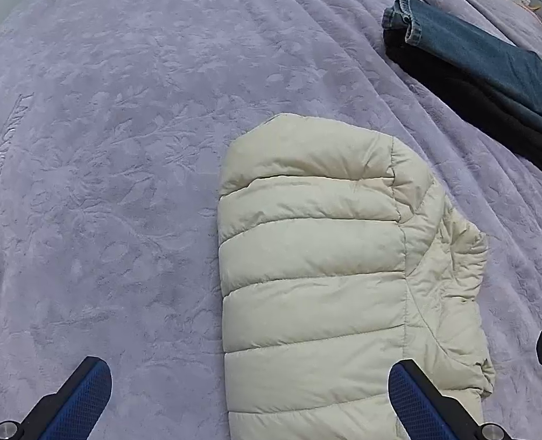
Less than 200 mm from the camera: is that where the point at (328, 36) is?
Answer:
No.
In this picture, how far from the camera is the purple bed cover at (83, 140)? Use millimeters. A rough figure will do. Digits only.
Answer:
369
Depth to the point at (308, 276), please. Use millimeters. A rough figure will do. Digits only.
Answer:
267
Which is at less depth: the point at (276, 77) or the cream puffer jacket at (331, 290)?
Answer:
cream puffer jacket at (331, 290)
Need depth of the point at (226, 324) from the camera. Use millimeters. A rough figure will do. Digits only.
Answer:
267
